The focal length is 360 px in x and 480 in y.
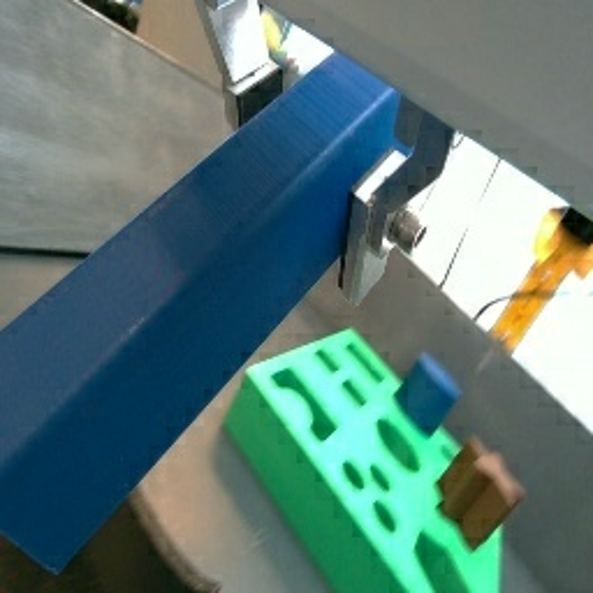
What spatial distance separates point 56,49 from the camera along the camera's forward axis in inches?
14.16

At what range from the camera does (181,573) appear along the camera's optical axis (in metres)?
0.151

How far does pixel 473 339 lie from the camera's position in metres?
0.492

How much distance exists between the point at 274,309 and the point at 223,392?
0.820 feet

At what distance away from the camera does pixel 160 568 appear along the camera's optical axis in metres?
0.158

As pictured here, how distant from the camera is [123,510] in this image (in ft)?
0.562

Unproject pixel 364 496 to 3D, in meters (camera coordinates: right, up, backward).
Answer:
(0.058, -0.116, -0.278)

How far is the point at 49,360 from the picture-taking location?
0.084 m

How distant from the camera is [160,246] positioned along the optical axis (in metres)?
0.097

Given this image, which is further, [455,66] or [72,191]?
[72,191]

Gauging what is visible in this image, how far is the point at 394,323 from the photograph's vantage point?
53.7 centimetres

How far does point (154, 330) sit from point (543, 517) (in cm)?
52.6

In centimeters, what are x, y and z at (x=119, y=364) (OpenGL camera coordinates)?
(-4.0, -1.2, -8.4)

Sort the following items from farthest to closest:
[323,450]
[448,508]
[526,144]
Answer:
[448,508]
[323,450]
[526,144]

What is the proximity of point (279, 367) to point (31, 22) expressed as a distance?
342 millimetres

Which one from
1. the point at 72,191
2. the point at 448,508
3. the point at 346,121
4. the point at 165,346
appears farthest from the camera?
the point at 72,191

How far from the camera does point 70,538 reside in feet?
0.306

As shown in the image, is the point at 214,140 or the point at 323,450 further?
the point at 214,140

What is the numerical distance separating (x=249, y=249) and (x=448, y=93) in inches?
2.20

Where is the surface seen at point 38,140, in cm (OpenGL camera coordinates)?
(-23.6, 11.0, -33.5)

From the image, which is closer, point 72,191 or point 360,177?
point 360,177

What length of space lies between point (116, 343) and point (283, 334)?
41.3 cm

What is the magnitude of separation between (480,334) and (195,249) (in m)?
0.488
